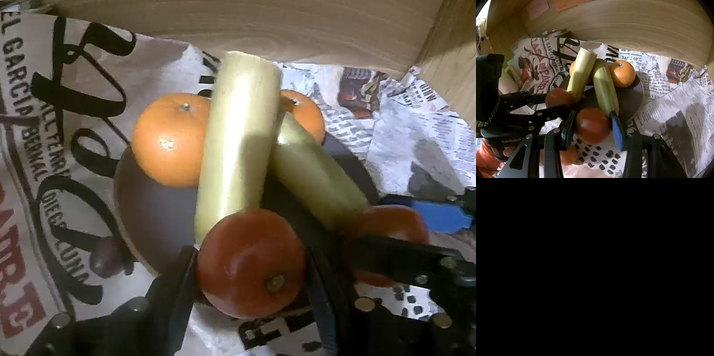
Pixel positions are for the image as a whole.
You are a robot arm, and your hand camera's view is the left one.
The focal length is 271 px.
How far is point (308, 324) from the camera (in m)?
0.146
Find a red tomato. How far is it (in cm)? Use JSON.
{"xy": [249, 262], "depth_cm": 9.5}
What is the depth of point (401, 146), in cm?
30.0
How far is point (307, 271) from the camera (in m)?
0.106
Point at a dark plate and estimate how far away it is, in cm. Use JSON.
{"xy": [155, 207], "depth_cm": 16.7}
